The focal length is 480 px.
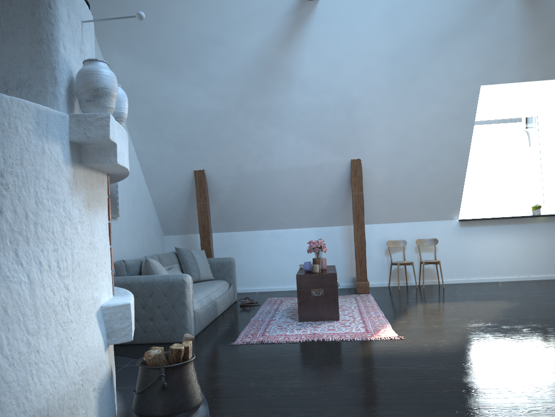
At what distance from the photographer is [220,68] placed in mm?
5888

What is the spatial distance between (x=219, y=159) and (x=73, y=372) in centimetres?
491

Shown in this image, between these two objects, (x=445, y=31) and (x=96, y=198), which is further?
(x=445, y=31)

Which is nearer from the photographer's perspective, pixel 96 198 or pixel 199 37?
pixel 96 198

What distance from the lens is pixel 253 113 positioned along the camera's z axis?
626 cm

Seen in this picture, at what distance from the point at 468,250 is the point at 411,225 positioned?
0.91 meters

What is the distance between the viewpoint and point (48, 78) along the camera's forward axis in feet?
7.41

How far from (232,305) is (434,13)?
427cm

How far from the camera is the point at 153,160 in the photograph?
678 centimetres

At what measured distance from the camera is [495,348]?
143 inches

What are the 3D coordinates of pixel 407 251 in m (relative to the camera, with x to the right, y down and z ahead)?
(1.97, 0.65, 7.30)

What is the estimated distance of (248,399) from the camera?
283 cm

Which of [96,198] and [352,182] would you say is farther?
[352,182]

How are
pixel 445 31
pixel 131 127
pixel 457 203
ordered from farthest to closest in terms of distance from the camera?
pixel 457 203, pixel 131 127, pixel 445 31

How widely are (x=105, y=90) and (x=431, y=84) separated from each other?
4.61m

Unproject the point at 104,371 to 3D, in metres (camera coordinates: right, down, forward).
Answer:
(-0.86, 0.80, 2.38)

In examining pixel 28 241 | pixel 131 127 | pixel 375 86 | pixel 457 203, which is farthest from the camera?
pixel 457 203

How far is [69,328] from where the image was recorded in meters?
2.07

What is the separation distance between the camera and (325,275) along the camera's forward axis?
4.99 metres

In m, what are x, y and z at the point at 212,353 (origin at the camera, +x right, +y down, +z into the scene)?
(-0.53, 1.19, 3.95)

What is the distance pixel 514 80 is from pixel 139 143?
4.89 meters

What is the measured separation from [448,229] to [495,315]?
2.61 meters

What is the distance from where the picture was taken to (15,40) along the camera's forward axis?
7.41ft
